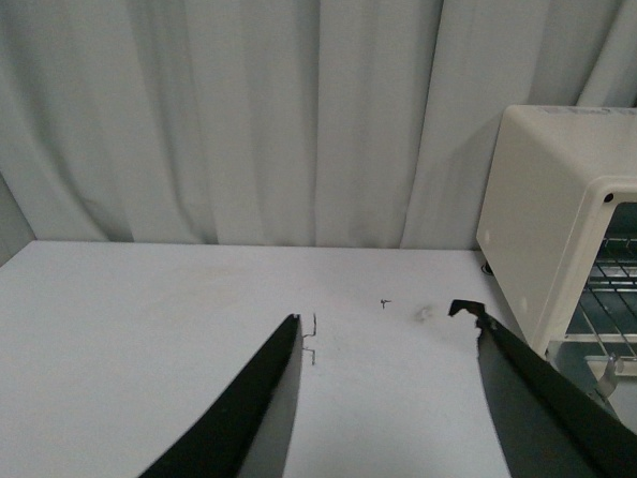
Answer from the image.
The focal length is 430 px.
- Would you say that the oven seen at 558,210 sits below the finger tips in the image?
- No.
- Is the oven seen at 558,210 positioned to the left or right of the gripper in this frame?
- Right.
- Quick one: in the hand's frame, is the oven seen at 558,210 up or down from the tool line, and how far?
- Down 93 millimeters.
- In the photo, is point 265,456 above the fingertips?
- No.
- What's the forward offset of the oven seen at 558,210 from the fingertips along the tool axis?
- About 231 millimeters.
